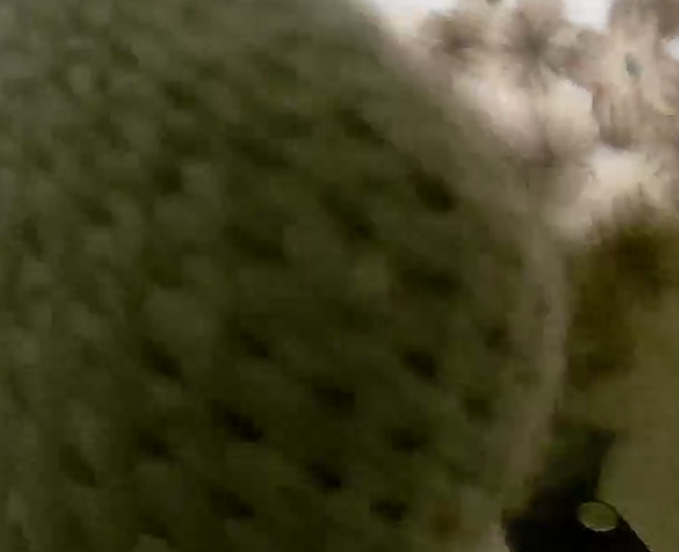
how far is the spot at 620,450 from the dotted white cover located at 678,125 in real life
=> 63 mm
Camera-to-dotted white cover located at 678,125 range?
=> 89 mm
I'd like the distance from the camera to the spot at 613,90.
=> 95 mm
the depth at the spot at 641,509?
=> 98 mm
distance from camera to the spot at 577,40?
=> 98 mm
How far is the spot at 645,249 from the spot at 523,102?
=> 38 mm
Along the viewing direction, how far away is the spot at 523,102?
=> 107 mm
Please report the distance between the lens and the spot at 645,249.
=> 95 mm
